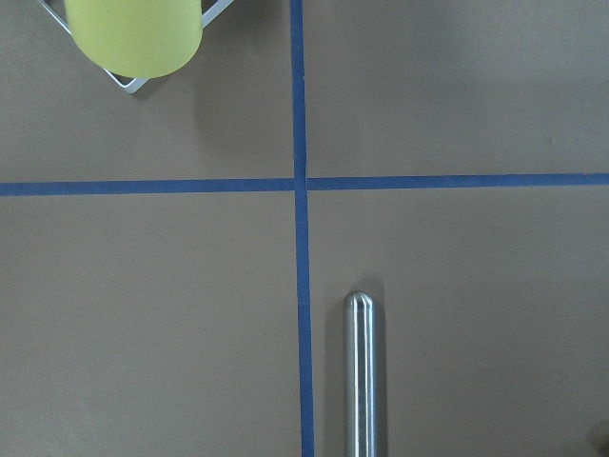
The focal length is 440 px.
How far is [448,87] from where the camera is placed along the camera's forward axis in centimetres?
35.7

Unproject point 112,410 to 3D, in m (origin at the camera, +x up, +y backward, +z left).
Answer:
(-0.137, -0.336, 0.146)

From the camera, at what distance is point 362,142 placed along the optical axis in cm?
35.2

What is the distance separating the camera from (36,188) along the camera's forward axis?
33.5 cm

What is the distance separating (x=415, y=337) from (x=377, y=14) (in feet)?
0.85

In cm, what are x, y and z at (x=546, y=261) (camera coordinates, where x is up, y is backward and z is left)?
(-2.5, -36.0, -19.7)

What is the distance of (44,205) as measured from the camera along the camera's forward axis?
0.34m

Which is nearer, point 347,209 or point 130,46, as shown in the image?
point 130,46

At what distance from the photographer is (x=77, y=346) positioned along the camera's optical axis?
0.34 meters

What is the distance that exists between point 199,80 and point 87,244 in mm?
152

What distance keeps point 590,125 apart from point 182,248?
0.35 metres

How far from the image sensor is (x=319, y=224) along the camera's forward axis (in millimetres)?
349

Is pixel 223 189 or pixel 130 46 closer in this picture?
pixel 130 46

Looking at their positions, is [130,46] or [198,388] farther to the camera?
[198,388]

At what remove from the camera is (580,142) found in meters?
0.36

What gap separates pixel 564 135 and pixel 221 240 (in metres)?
0.29

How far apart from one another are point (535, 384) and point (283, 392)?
0.20 meters

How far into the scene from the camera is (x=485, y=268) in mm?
357

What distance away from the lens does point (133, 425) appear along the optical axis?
0.34 meters

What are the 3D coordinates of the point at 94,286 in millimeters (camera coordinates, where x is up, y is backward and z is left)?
(-42, -337, 160)

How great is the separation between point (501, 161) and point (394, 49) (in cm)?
12.5
